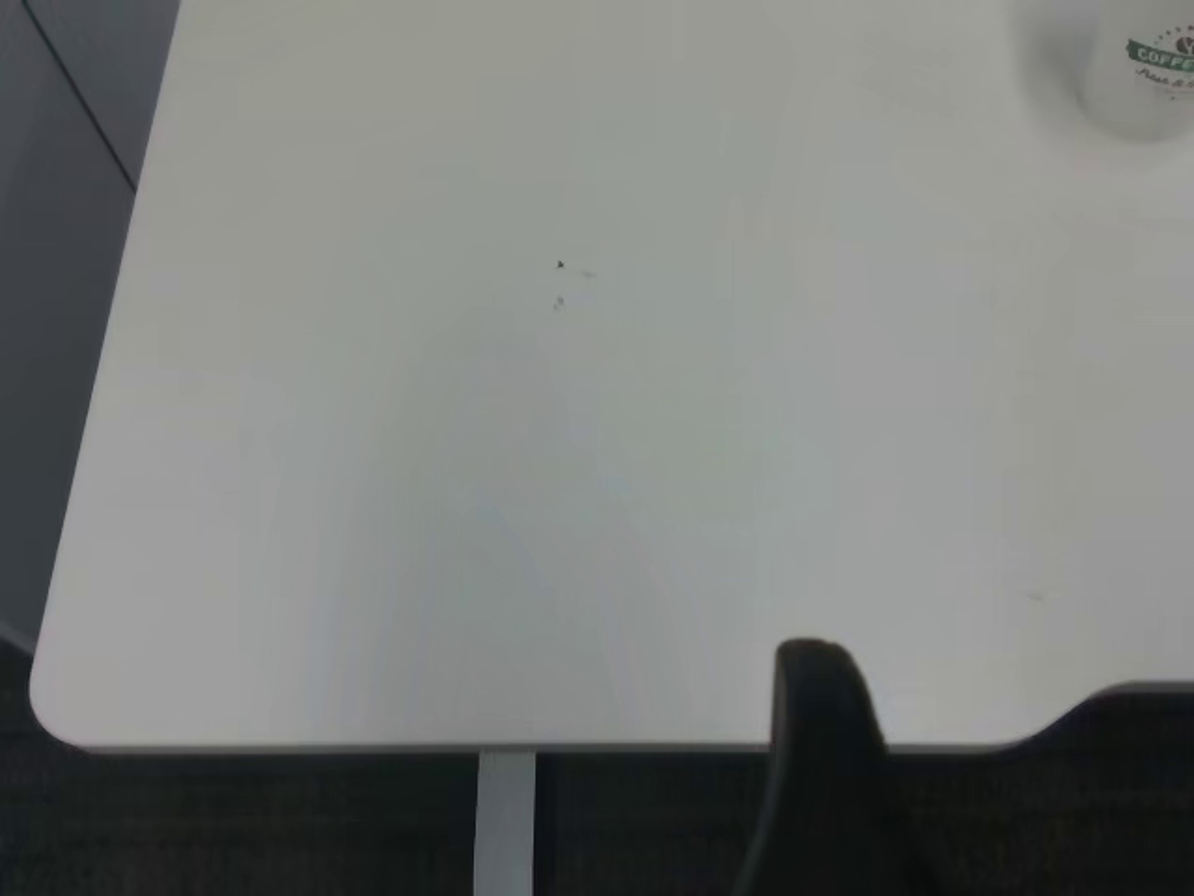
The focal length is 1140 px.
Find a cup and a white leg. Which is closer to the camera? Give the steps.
Cup: pixel (1142, 77), depth: about 55.7 cm
White leg: pixel (504, 822), depth: about 126.7 cm
Comparison: 55.7 < 126.7
Answer: cup
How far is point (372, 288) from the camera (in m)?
0.562
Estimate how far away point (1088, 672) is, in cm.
46.5
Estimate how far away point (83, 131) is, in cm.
103.5
